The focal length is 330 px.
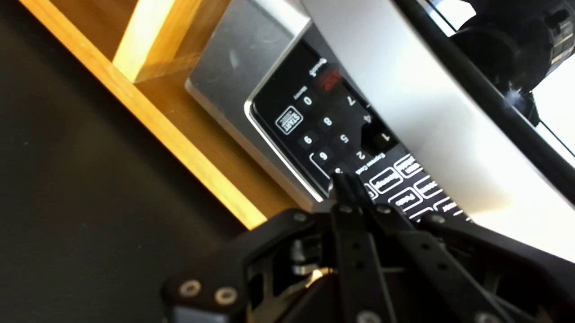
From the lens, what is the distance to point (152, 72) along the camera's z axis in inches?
8.89

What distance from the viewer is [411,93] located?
12.8cm

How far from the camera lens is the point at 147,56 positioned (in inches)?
8.15

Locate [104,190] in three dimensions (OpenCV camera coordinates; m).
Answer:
(-0.110, 0.017, 0.198)

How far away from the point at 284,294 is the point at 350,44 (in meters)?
0.101

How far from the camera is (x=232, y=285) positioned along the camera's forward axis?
8.7cm

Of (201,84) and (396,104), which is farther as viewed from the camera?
(201,84)

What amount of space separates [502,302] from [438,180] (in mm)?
61

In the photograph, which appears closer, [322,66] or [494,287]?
[494,287]

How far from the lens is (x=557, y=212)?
0.119 m

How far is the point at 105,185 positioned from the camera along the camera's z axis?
200mm

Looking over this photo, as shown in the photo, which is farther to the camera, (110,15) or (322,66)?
(110,15)

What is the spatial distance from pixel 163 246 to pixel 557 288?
186 mm

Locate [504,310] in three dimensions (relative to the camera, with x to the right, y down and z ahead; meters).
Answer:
(0.050, 0.034, 0.076)

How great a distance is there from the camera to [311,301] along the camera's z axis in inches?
3.32

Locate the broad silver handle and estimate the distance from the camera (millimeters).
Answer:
[431,99], 125 millimeters

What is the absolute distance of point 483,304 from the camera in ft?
0.239

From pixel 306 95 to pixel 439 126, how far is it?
84 millimetres

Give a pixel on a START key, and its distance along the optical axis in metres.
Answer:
[289,120], 0.204 metres
